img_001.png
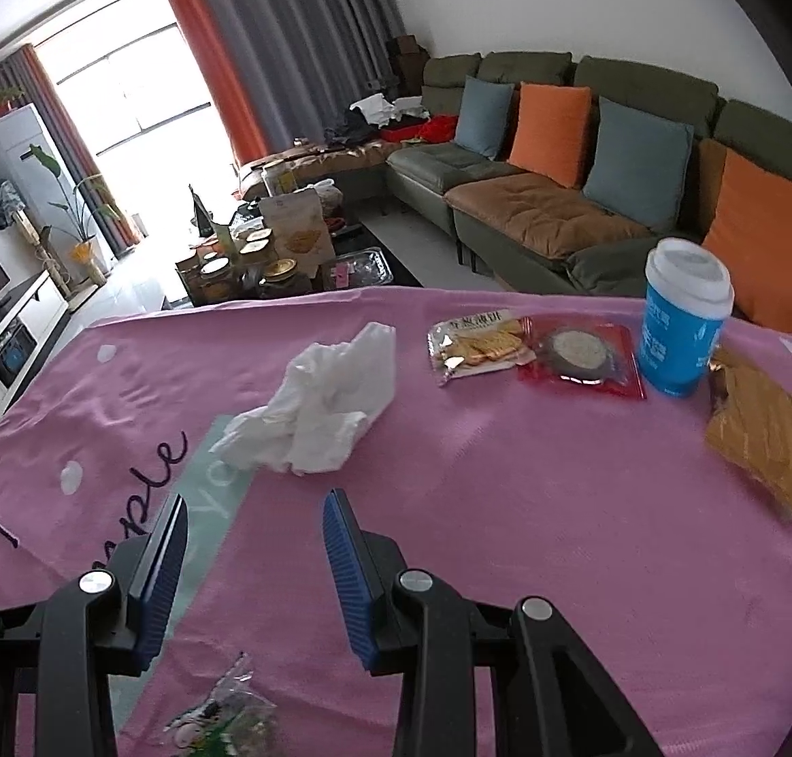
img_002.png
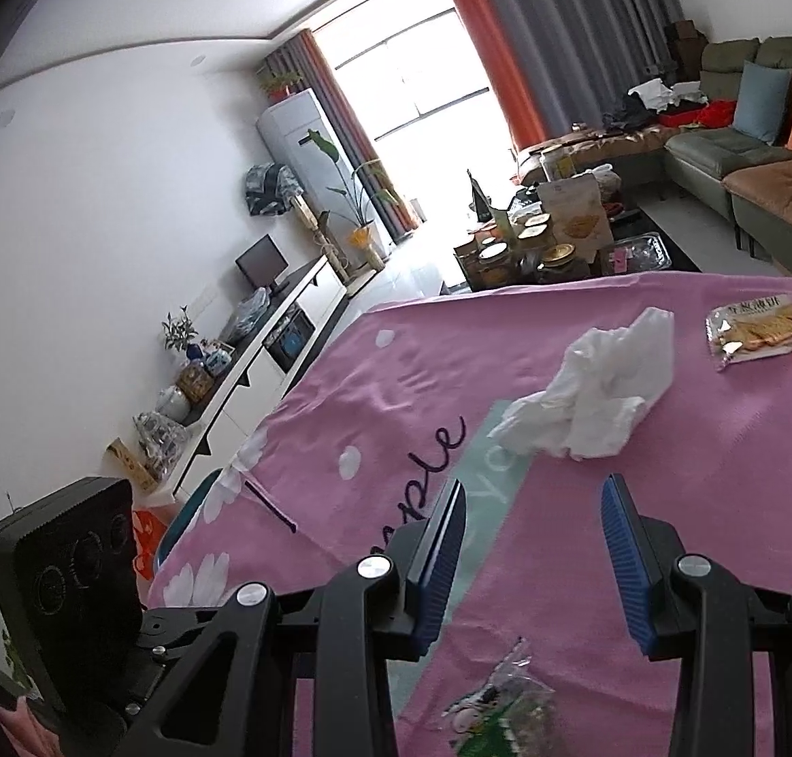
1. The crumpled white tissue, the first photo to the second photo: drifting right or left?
right
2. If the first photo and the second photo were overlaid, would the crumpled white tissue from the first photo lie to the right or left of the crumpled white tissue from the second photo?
left
